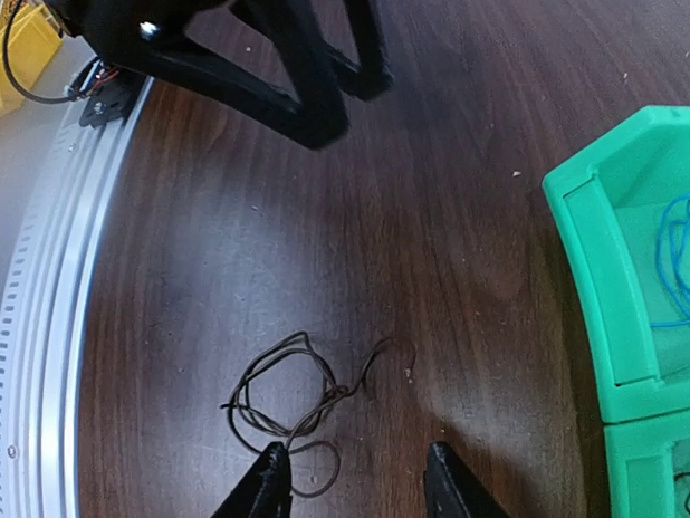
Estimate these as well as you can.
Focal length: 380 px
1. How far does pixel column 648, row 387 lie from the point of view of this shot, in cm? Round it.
11 centimeters
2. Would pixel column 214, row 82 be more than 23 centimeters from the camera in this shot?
Nope
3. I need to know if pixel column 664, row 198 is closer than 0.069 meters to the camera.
Nope
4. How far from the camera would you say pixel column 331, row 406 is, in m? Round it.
0.17 meters
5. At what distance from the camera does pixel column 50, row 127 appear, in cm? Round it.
32 centimeters
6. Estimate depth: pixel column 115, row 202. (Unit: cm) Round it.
25 centimeters
